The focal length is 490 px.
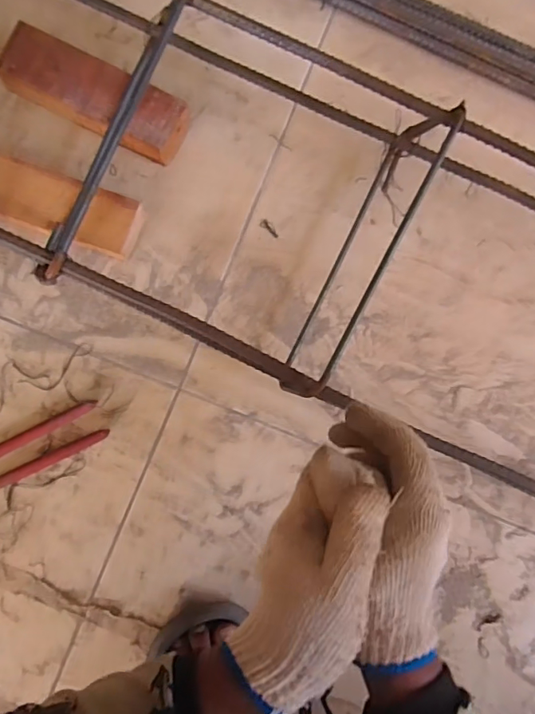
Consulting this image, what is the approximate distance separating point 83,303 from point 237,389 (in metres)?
0.192

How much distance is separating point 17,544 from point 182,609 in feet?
0.601

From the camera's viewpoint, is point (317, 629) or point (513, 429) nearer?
point (317, 629)

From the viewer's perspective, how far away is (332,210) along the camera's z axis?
1.825ft

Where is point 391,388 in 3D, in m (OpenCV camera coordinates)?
(0.135, 0.035, 0.549)

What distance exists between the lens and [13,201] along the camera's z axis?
494 millimetres

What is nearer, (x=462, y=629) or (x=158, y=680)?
(x=158, y=680)

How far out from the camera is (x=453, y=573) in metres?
0.544

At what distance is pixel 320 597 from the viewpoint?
0.282m

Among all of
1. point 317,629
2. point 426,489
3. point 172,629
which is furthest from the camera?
point 172,629

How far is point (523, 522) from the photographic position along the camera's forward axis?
0.552 metres

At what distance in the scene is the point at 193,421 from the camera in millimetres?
526

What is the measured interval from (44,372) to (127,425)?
0.107 meters

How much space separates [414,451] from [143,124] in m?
0.416

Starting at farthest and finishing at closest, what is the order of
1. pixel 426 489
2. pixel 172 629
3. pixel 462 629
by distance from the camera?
pixel 462 629
pixel 172 629
pixel 426 489

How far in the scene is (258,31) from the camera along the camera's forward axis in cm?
43.8

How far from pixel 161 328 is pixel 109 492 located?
0.600ft

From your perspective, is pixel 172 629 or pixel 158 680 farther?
pixel 172 629

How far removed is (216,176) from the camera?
0.544 meters

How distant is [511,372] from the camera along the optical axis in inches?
22.04

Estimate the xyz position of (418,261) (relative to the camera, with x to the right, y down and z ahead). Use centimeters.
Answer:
(16.8, -10.8, 55.9)

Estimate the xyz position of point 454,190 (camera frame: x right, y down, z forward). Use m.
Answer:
(0.212, -0.191, 0.569)

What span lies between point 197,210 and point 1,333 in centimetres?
25.3
